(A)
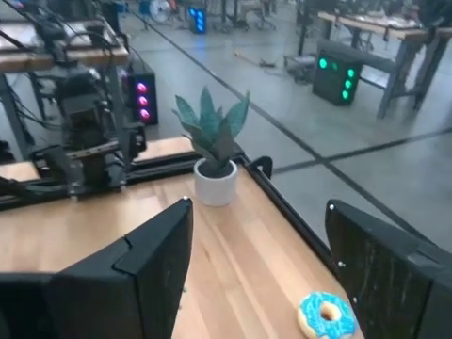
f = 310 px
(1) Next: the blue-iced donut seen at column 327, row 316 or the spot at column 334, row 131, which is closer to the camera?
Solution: the blue-iced donut seen at column 327, row 316
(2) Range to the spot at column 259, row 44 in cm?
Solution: 520 centimeters
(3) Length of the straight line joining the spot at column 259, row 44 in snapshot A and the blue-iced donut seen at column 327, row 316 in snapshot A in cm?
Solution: 532 centimeters
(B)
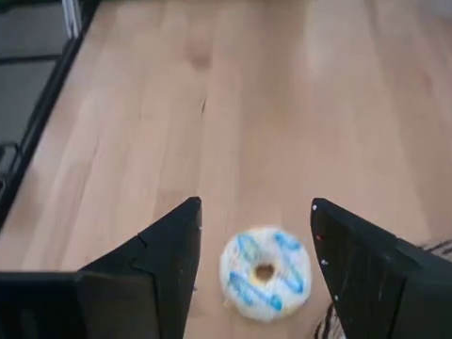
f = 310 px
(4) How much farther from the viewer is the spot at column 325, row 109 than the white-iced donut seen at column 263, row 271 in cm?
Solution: 11 centimeters
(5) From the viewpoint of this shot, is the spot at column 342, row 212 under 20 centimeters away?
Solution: yes
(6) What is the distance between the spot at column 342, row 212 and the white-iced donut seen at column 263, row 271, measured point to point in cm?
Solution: 19 centimeters
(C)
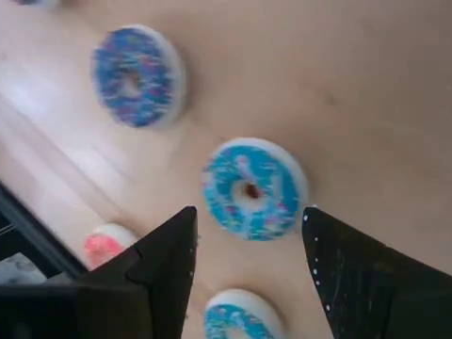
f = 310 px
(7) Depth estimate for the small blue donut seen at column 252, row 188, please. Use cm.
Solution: 13 centimeters
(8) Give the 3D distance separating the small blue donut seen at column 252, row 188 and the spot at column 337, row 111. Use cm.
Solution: 5 centimeters
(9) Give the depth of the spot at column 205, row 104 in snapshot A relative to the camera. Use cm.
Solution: 62 centimeters
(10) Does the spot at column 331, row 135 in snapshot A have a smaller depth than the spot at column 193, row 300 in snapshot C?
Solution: no
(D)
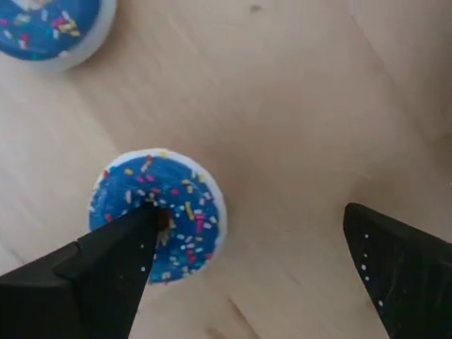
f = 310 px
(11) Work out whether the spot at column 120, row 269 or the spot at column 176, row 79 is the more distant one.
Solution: the spot at column 176, row 79
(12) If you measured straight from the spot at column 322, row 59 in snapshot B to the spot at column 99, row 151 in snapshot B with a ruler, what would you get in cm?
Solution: 33 centimeters
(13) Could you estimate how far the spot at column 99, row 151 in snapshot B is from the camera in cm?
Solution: 39 centimeters
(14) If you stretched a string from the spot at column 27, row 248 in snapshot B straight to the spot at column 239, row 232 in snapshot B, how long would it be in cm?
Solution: 24 centimeters
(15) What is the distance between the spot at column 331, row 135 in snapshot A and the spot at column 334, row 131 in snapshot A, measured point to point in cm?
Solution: 10 centimeters
